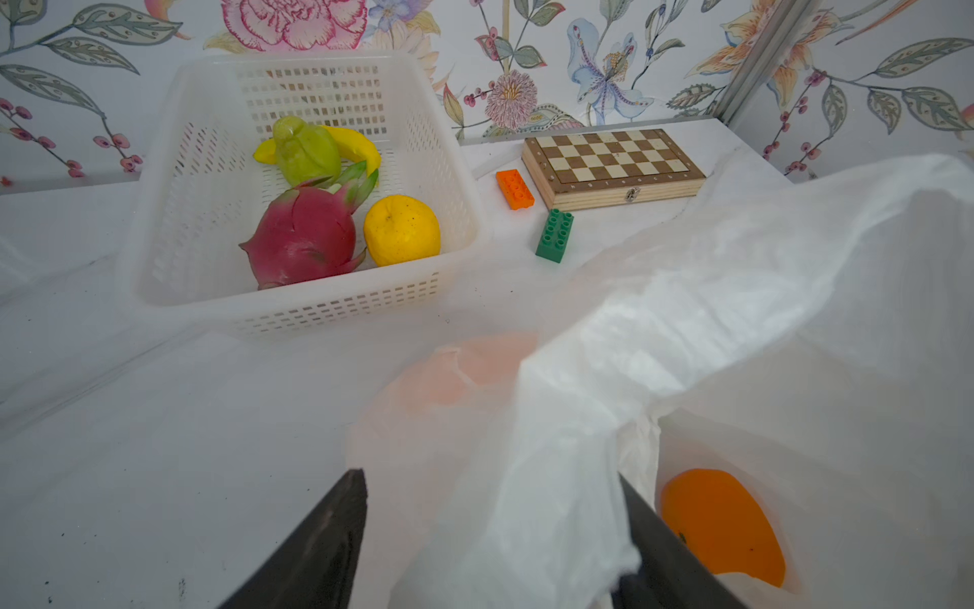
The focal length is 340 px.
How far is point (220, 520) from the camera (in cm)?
24.5
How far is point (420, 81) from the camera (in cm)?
40.7
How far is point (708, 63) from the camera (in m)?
0.625
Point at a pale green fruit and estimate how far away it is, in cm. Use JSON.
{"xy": [306, 150], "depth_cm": 38.7}
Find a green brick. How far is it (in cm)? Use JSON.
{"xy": [553, 237], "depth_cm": 41.0}
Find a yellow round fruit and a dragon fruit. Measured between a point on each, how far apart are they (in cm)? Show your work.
Yellow round fruit: pixel (404, 229), depth ≈ 31.5 cm
Dragon fruit: pixel (306, 237), depth ≈ 28.8 cm
Difference in the image plane ≈ 7.7 cm
Depth difference = 31.5 − 28.8 = 2.7 cm
Distance = √(difference in the image plane² + depth difference²) = √(7.7² + 2.7²) = 8.2 cm
